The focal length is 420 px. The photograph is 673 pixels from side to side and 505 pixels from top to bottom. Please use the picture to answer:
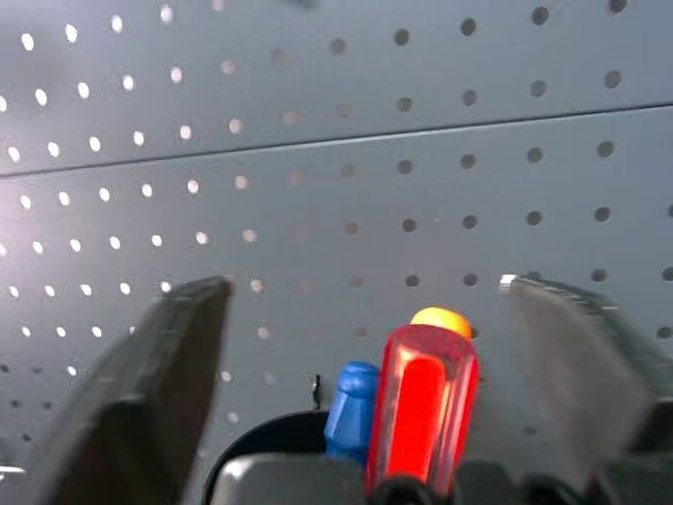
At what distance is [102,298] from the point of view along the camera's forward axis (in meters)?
0.225

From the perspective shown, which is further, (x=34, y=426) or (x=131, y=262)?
(x=34, y=426)

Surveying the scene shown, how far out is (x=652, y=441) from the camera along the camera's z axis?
6.1cm

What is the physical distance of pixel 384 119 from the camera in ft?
0.593

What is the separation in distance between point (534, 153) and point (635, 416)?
13.4 cm

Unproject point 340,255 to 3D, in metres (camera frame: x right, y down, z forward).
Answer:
(0.002, 0.000, 0.199)

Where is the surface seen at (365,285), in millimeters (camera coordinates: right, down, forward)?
(14, 15, 200)

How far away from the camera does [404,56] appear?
0.173 meters

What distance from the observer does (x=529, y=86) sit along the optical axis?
16.7 centimetres

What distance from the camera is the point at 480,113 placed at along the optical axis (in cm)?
17.3

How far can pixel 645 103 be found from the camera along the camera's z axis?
0.529 feet

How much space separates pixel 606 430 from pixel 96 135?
0.231 meters

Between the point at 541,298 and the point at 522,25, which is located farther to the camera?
the point at 522,25

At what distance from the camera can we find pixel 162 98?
0.194m

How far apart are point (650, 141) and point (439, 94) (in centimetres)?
8.6

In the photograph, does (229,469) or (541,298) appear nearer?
(229,469)

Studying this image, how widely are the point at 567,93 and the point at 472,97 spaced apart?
37 mm
